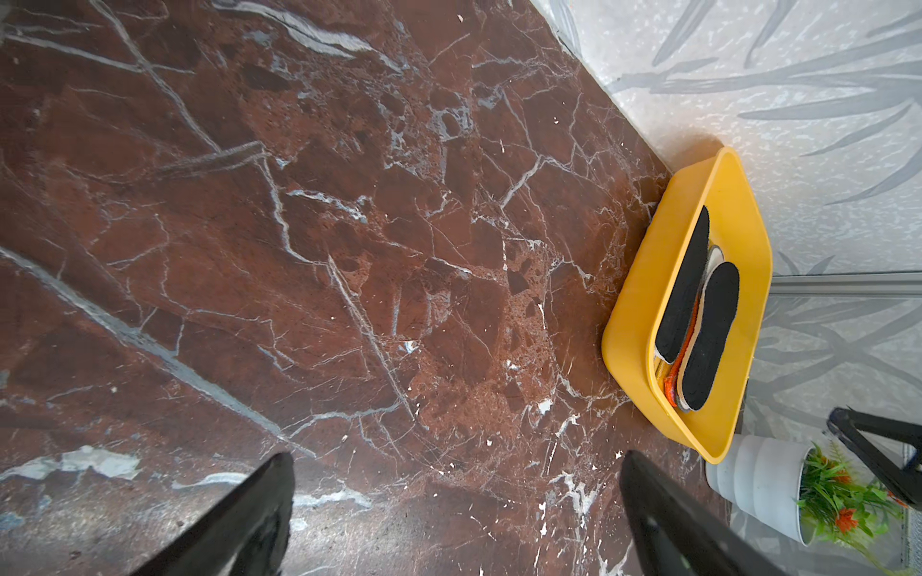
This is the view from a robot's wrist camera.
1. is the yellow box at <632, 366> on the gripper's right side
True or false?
True.
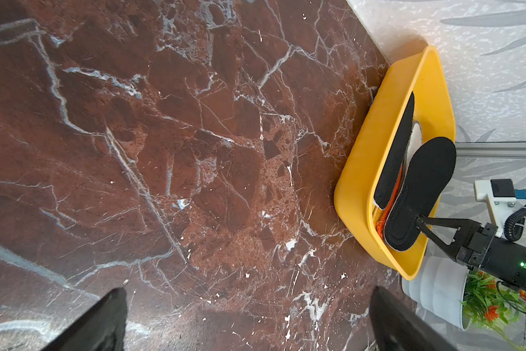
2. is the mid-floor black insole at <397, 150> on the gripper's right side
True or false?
True.
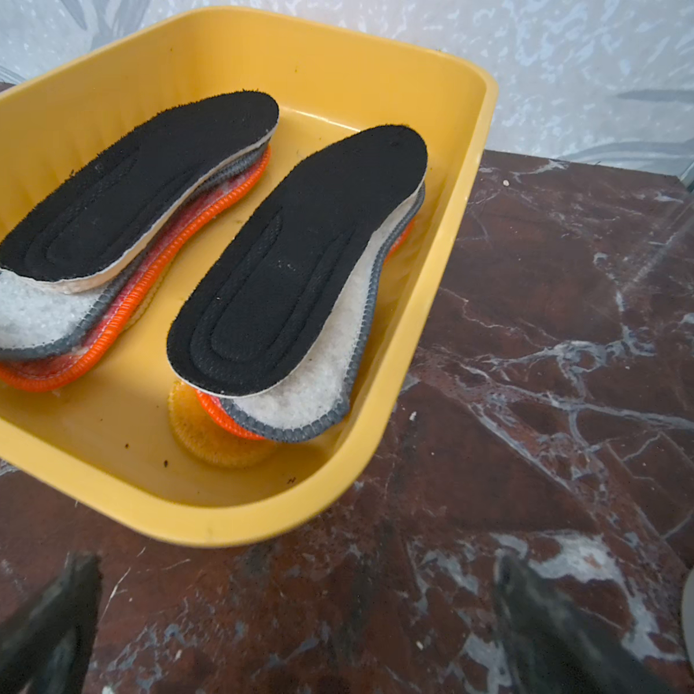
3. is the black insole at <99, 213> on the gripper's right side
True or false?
False.
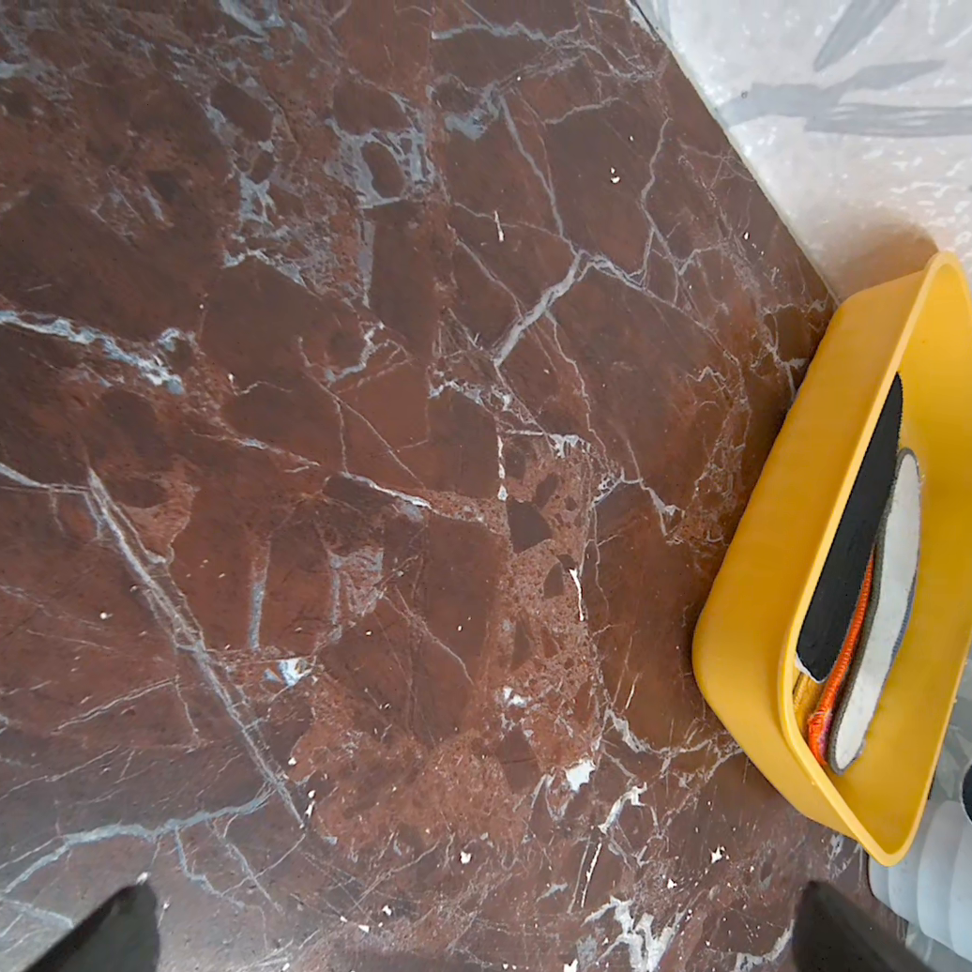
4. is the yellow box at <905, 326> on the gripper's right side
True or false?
True.
